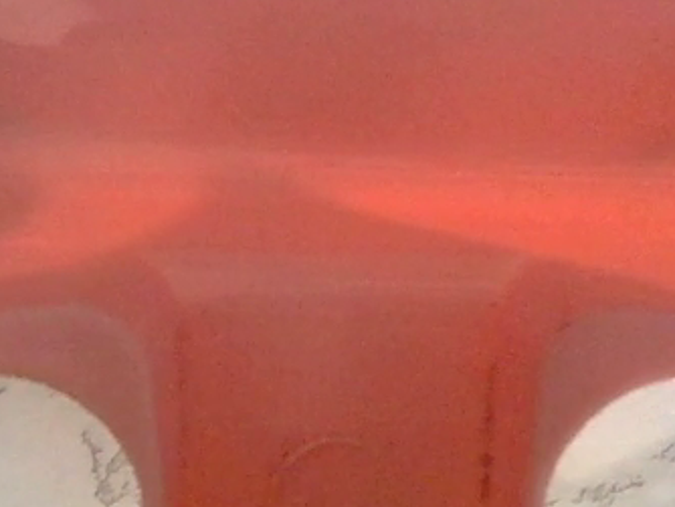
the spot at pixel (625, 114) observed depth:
8cm
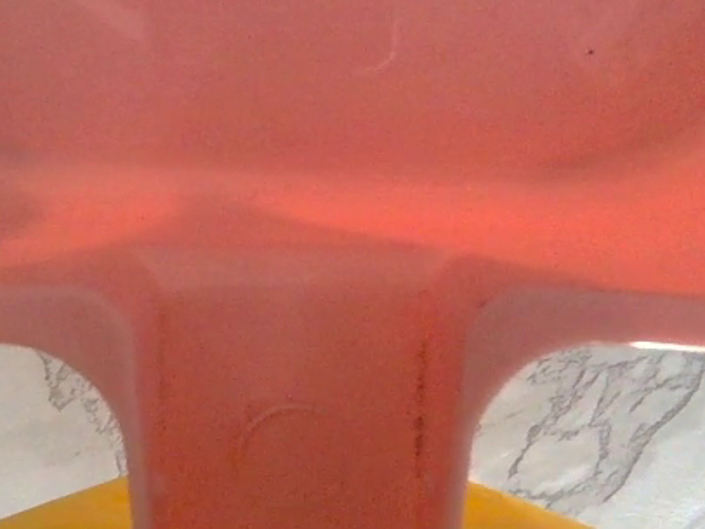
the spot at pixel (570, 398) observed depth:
13cm
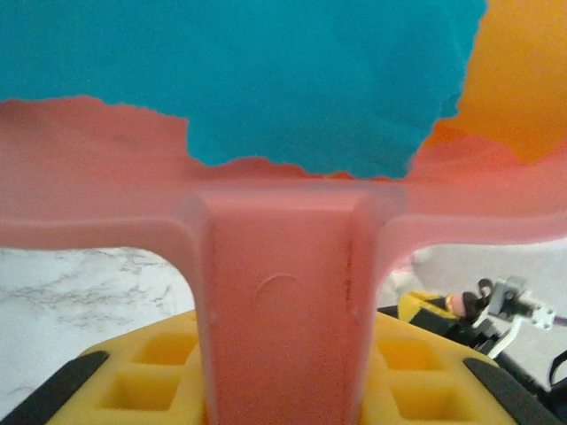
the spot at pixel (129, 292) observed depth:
38cm
